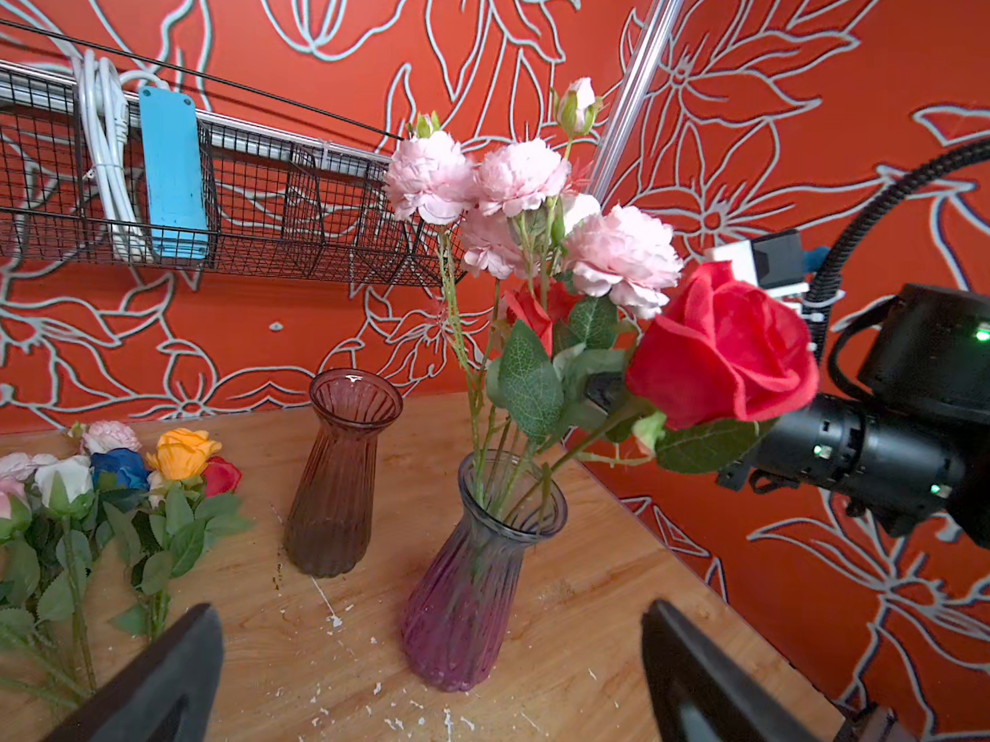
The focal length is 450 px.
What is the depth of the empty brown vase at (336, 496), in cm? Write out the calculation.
Actual size ≈ 22.6 cm
Opposite edges: (321, 578), (361, 371)
Size in pixels = √((361 - 321)² + (578 - 371)²) = 211 px
Distance from the camera = focal length · actual size / size in pixels = 450 · 22.6 / 211 = 48.2 cm
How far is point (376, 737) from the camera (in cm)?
40.9
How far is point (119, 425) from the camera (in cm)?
55.0
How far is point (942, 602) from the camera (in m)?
0.54
